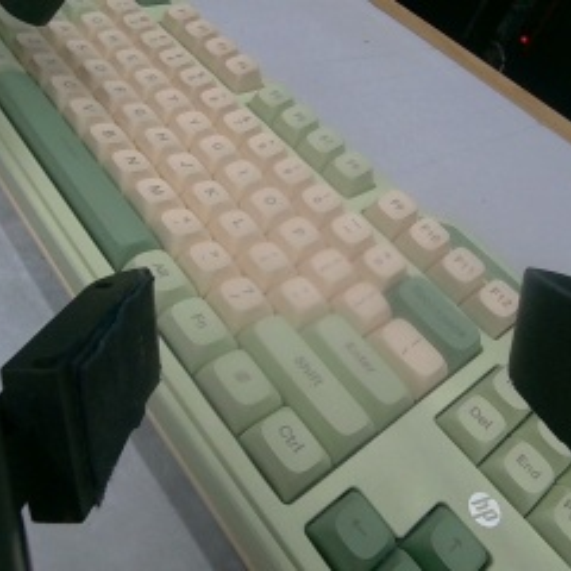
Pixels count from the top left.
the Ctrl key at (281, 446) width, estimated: 0.6 in
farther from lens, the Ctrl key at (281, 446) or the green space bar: the green space bar
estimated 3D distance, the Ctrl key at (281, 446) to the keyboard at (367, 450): 1.1 in
